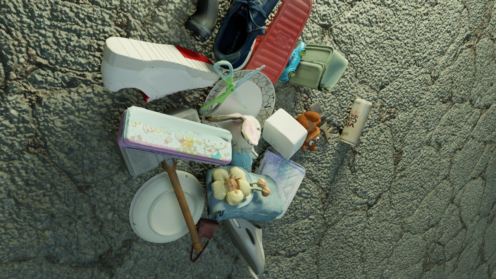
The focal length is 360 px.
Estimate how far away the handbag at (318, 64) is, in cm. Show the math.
Endpoints: (330, 46), (311, 88)
Actual span ≈ 11.3 cm
Apparent span = sqrt((330 - 311)^2 + (88 - 46)^2) = 46 px
Distance from the camera = focal length * actual span / apparent span = 360 * 11.3 / 46 = 88.4 cm
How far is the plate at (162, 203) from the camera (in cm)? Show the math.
Endpoints: (129, 206), (204, 205)
Actual span ≈ 17.0 cm
Apparent span = sqrt((204 - 129)^2 + (206 - 205)^2) = 75 px
Distance from the camera = focal length * actual span / apparent span = 360 * 17.0 / 75 = 81.6 cm
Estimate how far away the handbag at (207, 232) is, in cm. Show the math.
Endpoints: (216, 221), (191, 261)
Actual span ≈ 11.9 cm
Apparent span = sqrt((216 - 191)^2 + (261 - 221)^2) = 47 px
Distance from the camera = focal length * actual span / apparent span = 360 * 11.9 / 47 = 91.1 cm
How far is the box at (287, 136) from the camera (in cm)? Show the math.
Endpoints: (267, 118), (300, 148)
Actual span ≈ 10.9 cm
Apparent span = sqrt((300 - 267)^2 + (148 - 118)^2) = 45 px
Distance from the camera = focal length * actual span / apparent span = 360 * 10.9 / 45 = 87.2 cm
